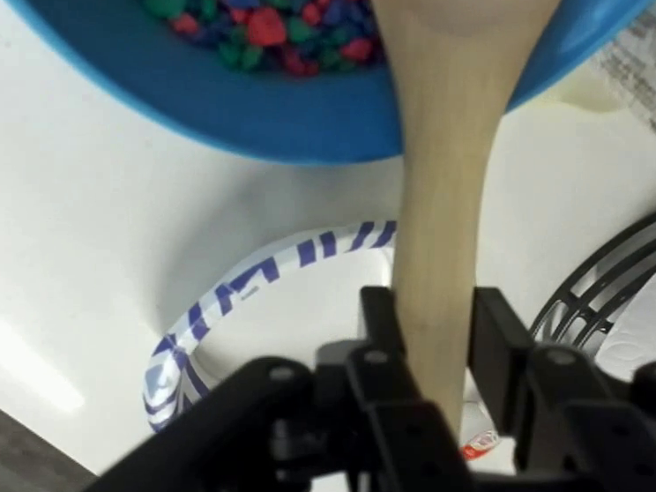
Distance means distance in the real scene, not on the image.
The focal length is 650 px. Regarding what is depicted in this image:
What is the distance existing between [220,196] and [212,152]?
0.020m

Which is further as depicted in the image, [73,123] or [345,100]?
[73,123]

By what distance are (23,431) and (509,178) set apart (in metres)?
1.644

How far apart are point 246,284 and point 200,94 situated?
87mm

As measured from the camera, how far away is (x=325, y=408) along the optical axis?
0.389 ft

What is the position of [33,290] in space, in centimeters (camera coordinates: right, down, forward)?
(-10.6, 1.6, 22.9)

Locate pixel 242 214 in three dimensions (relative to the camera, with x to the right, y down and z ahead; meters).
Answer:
(-0.033, -0.012, 0.246)

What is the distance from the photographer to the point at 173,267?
0.250 m

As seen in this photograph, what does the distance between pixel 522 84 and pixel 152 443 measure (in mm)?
130

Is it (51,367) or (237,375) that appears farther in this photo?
(51,367)

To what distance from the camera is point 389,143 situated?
0.539ft

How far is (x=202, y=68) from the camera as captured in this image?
0.147 meters

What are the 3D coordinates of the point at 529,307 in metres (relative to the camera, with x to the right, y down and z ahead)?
(0.123, 0.038, 0.398)

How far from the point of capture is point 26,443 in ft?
5.396

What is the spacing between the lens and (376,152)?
0.162 m

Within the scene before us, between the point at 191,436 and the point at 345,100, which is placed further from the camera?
the point at 345,100

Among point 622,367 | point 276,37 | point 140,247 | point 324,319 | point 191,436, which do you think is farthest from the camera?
point 622,367

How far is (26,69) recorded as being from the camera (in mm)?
177

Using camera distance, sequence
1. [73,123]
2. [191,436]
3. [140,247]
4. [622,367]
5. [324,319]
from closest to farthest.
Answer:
[191,436] → [73,123] → [140,247] → [324,319] → [622,367]

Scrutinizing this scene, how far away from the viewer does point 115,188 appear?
0.214 m

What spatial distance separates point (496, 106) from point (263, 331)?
6.90 inches

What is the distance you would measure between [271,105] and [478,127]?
4.9 cm

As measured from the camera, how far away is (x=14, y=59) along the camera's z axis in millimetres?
174
